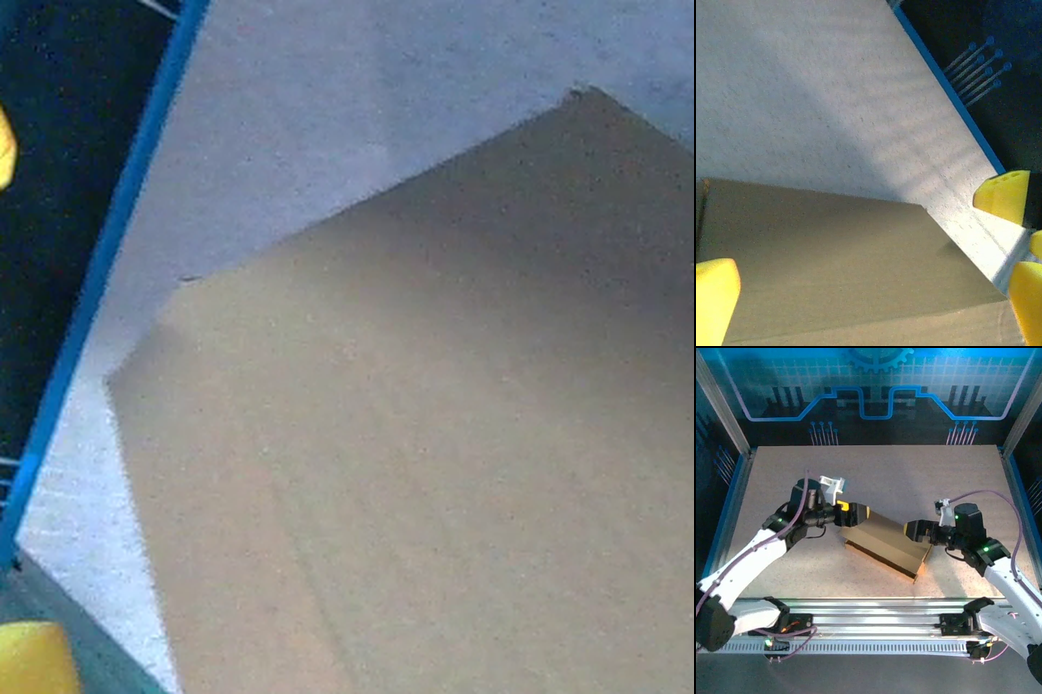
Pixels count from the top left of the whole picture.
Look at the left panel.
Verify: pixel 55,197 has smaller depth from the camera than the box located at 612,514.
Nope
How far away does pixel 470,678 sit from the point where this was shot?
Around 165 mm
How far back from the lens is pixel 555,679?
Around 161 mm
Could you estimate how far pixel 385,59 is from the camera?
Around 510 mm
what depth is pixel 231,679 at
Around 205 mm
